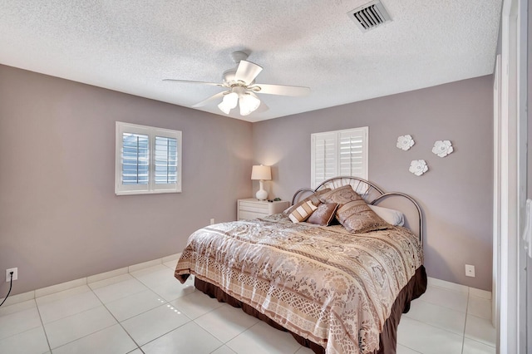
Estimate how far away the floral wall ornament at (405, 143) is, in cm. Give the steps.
Endpoints: (396, 142), (415, 142)
Real span ≈ 25.6 cm
Span in the image = 415 - 396 = 19 px
Focal length ≈ 240 px
Depth = focal length * real span / span in the image = 240 * 25.6 / 19 = 323.4 cm
